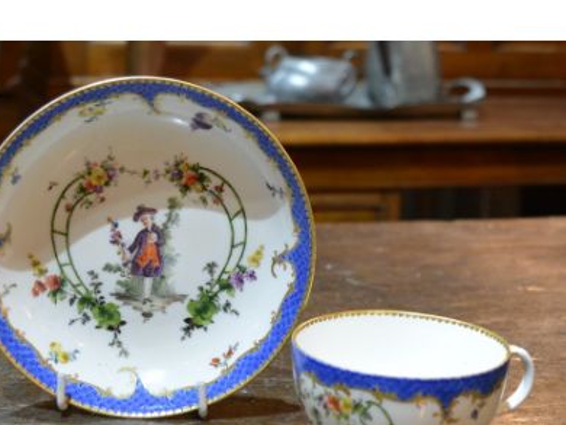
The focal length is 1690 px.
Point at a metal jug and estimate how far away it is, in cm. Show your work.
Pixel: (412, 76)
Opposite edges: (366, 64), (484, 95)
Apparent size = sqrt((484 - 366)^2 + (95 - 64)^2) = 122 px
True size: about 11.0 cm
Depth = focal length * true size / apparent size = 1690 * 11.0 / 122 = 152.4 cm
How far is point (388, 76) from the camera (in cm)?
152.8
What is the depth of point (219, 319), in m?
0.728
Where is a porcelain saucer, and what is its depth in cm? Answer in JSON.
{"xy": [140, 245], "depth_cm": 72.8}
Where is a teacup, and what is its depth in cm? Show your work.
Pixel: (402, 386)
Opposite edges: (295, 380), (527, 392)
Apparent size = sqrt((527 - 295)^2 + (392 - 380)^2) = 232 px
True size: about 8.7 cm
Depth = focal length * true size / apparent size = 1690 * 8.7 / 232 = 63.4 cm
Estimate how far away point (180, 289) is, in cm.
73.0
